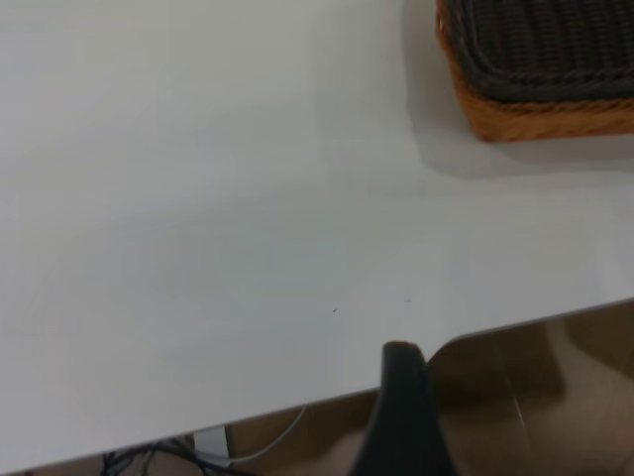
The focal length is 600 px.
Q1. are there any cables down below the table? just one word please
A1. yes

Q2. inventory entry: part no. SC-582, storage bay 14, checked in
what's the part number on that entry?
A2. SC-582

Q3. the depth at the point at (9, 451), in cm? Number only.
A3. 45.6

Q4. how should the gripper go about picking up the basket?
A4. pinch it gently by the rim and lift it slowly so it stays level.

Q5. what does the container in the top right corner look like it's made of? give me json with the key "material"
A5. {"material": "woven wicker or a wicker-like material"}

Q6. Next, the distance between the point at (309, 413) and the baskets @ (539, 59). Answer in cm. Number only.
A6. 89.1

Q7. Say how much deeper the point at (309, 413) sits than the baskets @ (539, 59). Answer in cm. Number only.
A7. 70.9

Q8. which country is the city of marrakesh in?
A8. morocco

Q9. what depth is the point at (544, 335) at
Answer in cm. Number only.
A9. 131.7

